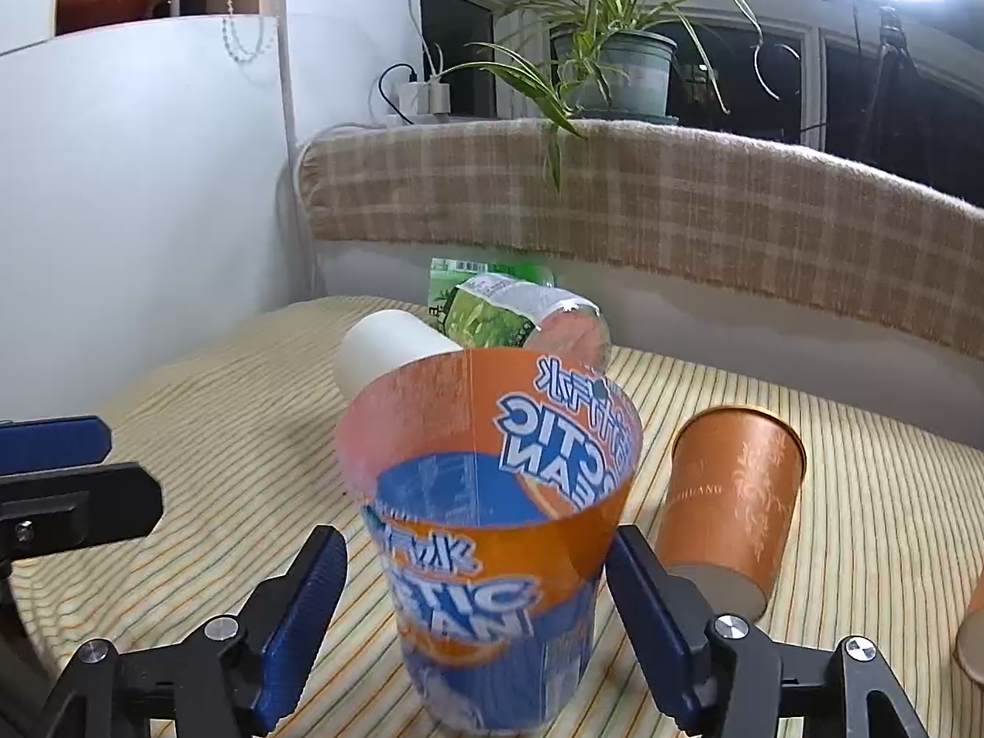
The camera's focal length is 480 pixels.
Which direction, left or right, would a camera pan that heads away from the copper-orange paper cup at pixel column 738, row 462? left
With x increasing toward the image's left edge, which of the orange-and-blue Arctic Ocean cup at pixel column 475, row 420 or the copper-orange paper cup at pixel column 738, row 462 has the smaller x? the copper-orange paper cup
